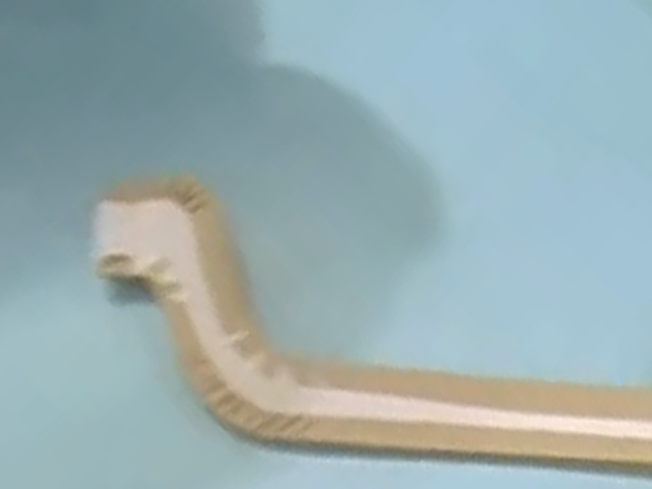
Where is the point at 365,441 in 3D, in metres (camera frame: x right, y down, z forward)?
(0.011, 0.055, 0.366)

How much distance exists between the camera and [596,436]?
0.36 metres

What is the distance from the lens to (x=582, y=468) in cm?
35.6

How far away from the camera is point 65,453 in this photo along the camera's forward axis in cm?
38.1

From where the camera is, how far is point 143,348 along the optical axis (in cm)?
39.2

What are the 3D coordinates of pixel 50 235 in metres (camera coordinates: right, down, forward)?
(-0.085, -0.003, 0.418)

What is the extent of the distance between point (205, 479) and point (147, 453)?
0.063ft

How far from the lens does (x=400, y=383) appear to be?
372 mm

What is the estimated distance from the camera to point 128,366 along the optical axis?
390mm

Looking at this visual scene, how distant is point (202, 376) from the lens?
38.0 centimetres

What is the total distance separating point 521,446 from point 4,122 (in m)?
0.21

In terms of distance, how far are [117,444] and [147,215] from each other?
0.07 meters

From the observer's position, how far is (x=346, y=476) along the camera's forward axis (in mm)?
364

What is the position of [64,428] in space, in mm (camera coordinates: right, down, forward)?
(-74, 53, 385)

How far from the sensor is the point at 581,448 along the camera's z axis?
358 mm
